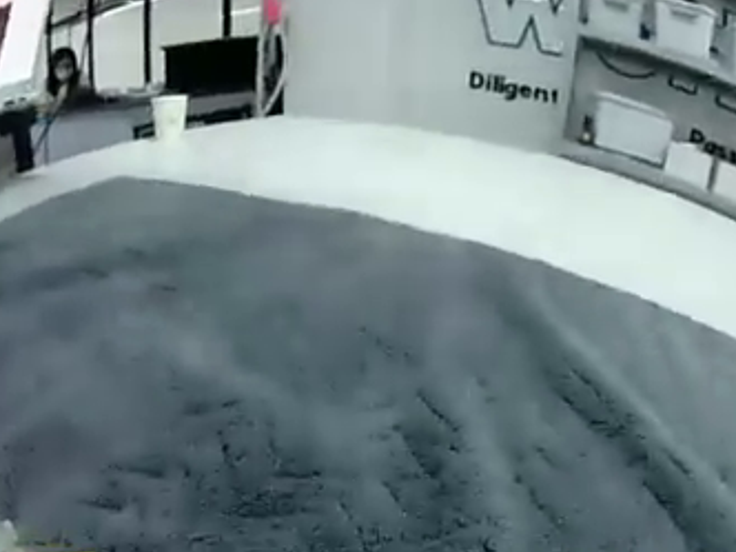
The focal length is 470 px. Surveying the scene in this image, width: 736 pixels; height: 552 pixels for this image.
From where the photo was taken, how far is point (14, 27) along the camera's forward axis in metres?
0.476

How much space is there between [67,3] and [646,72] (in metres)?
5.809

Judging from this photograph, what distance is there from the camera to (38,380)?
0.161m

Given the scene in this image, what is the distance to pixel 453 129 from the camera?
2.696m

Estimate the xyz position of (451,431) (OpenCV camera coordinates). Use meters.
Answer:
(0.031, 0.055, 0.161)

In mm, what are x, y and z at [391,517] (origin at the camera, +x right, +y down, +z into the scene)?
(8, 70, 124)

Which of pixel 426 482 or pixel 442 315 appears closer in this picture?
pixel 426 482

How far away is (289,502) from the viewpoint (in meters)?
0.125

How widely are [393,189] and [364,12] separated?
2.567 metres

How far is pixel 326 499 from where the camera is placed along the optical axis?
127mm

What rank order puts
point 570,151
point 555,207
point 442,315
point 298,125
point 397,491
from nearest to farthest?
point 397,491
point 442,315
point 555,207
point 298,125
point 570,151

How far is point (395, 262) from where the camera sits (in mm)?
298

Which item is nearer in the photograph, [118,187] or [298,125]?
[118,187]

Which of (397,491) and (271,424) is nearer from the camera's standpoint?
(397,491)

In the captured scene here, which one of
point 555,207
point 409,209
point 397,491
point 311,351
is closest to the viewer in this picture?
point 397,491

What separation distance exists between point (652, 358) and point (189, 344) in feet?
0.784

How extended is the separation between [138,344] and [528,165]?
0.755 metres

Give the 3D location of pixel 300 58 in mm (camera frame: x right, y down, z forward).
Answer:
(-384, -1393, 2736)

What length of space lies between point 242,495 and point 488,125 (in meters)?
2.767

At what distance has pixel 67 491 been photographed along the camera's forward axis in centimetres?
11.4

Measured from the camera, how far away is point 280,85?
271.1 centimetres

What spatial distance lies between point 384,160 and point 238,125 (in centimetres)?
51.1

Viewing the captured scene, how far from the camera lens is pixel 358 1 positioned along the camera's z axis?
253.1 centimetres
